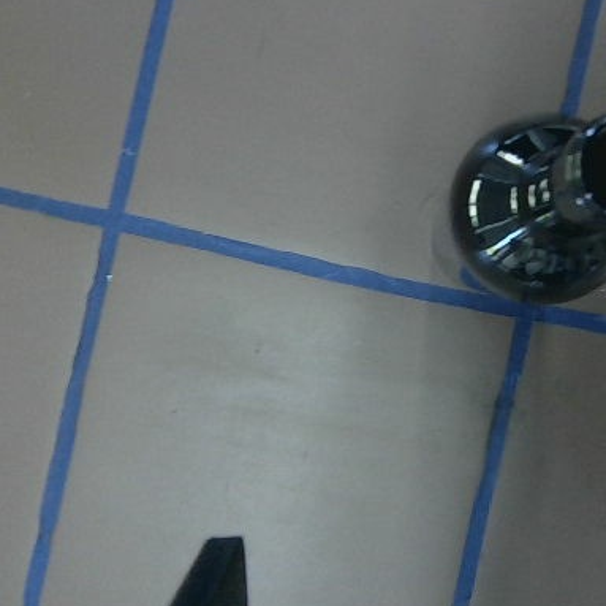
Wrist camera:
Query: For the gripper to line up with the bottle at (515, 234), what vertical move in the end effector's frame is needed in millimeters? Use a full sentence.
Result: Seen from the wrist camera, the bottle at (515, 234) sits off the gripper axis vertically, at 66 mm up.
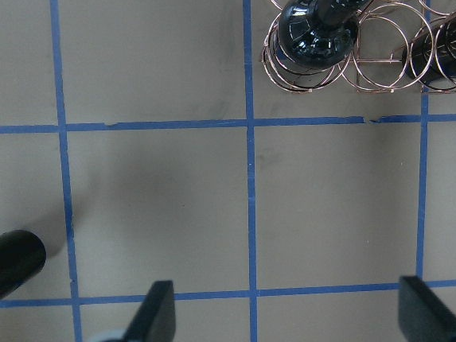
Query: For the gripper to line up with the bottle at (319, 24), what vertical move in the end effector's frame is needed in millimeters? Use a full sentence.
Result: Seen from the wrist camera, the bottle at (319, 24) sits off the gripper axis vertically, at 146 mm up.
